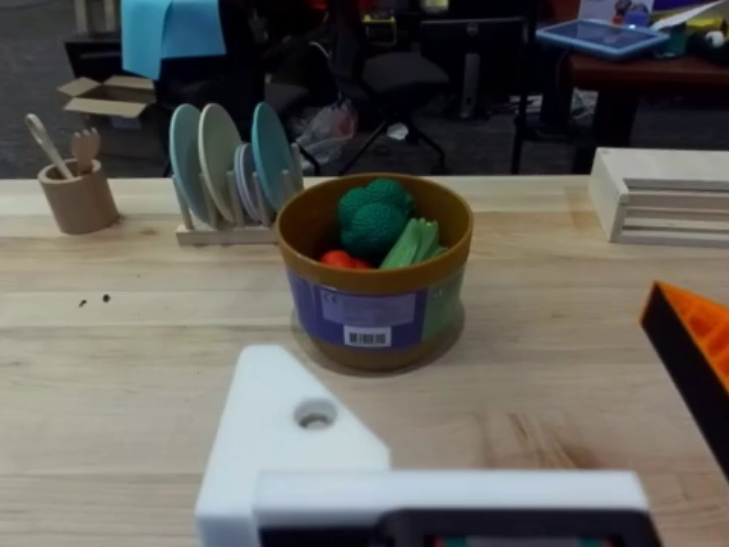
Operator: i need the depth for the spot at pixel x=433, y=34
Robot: 302.6 cm
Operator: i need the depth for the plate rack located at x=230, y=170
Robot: 52.6 cm
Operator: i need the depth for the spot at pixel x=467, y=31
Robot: 300.2 cm
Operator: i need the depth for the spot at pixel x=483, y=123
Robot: 314.6 cm
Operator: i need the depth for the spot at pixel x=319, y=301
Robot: 36.5 cm
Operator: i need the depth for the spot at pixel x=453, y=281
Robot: 37.2 cm
